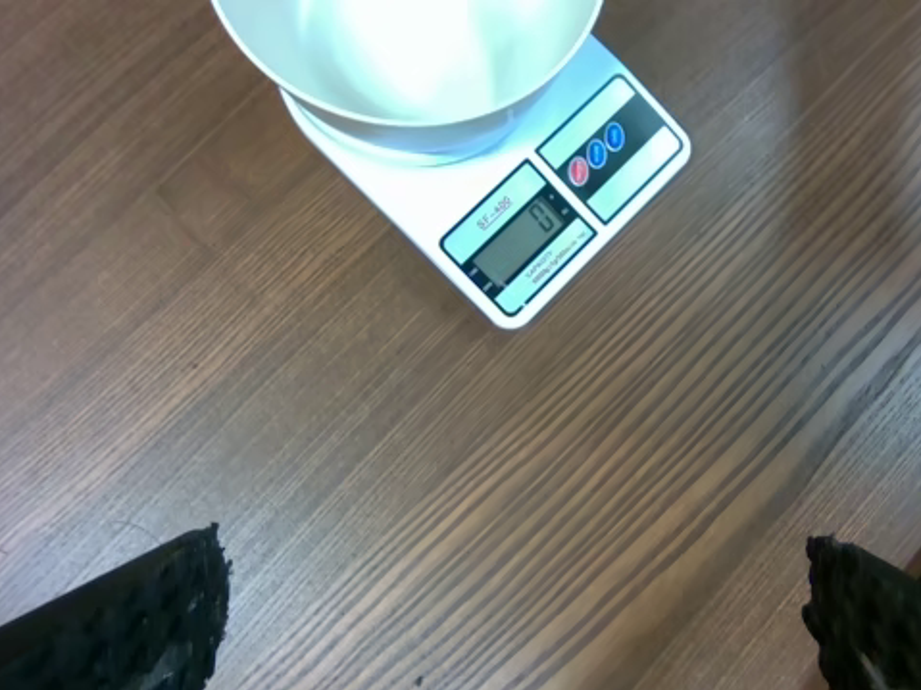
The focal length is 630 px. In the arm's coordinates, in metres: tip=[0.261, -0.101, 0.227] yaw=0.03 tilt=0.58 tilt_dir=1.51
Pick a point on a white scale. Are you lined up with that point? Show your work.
White scale: at (514, 212)
Spot straight below the gripper: (500, 465)
Gap right in the image ≈ 0.004 m
Gap up in the image ≈ 0.132 m
Image right, in the arm's axes = (cos(yaw), sin(yaw)) = (cos(0.03), sin(0.03)) = (1.000, 0.030)
Image up, in the arm's axes = (-sin(yaw), cos(yaw)) = (-0.030, 1.000)
Move = gap right × image right + gap up × image up = 0.004 × (1.000, 0.030) + 0.132 × (-0.030, 1.000) = (0.000, 0.132) m
Target = tip + move = (0.261, -0.101) + (0.000, 0.132) = (0.261, 0.031) m
Distance to move = √(0.000² + 0.132²) = 0.132 m
Lined up (within 0.02 m)? 0.132 ≥ 0.02, so no
